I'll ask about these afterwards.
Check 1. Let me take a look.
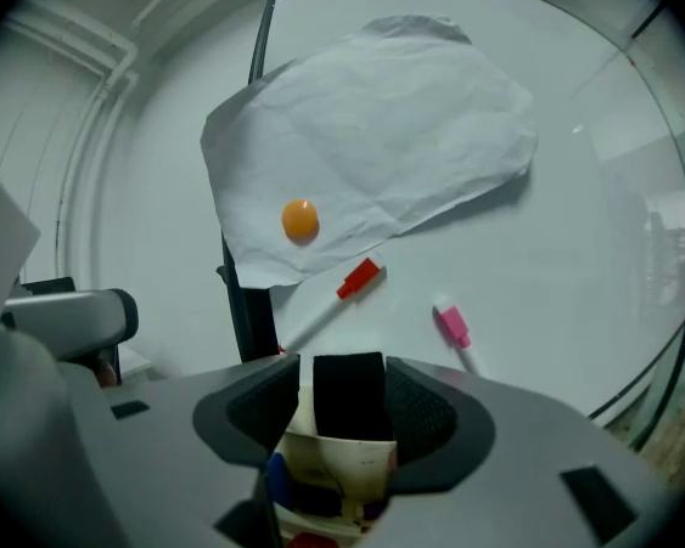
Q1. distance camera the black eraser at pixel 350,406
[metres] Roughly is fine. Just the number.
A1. 0.14

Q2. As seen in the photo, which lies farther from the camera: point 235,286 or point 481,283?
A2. point 235,286

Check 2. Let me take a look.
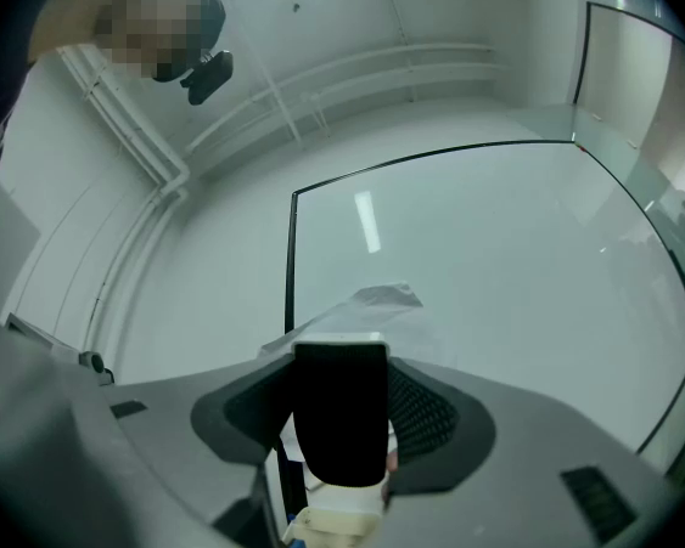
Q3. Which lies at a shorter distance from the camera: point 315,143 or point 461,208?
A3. point 461,208

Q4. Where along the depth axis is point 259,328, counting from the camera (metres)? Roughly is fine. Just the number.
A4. 0.76

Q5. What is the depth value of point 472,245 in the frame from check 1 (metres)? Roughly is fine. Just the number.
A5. 0.12

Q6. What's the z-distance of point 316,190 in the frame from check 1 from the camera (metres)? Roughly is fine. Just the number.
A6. 0.14

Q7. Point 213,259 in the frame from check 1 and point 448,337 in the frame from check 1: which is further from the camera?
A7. point 213,259 in the frame from check 1

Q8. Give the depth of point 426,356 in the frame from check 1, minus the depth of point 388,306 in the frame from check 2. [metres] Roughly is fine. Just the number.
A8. -0.15

